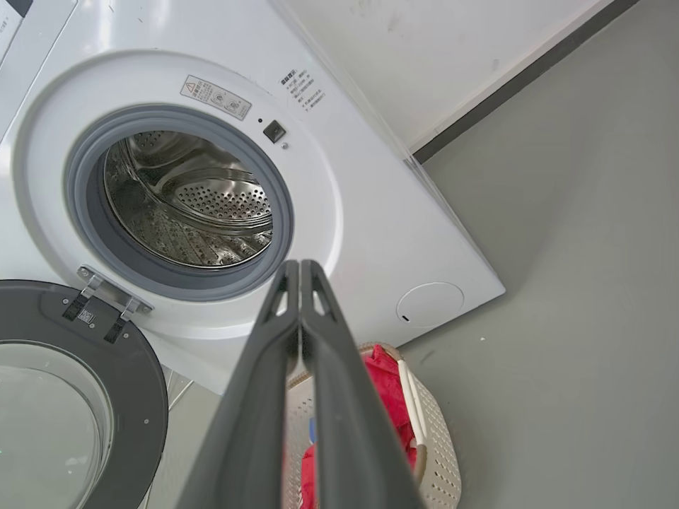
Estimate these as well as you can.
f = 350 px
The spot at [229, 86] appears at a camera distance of 399 mm.
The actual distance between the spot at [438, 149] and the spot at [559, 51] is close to 372 mm.
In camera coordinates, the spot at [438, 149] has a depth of 1091 mm.
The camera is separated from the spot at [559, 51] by 949 mm.
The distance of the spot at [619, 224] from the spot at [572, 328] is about 193 mm.
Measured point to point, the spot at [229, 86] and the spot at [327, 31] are 607 mm apart.
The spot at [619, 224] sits 602 mm from the camera.
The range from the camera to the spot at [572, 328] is 555 mm.
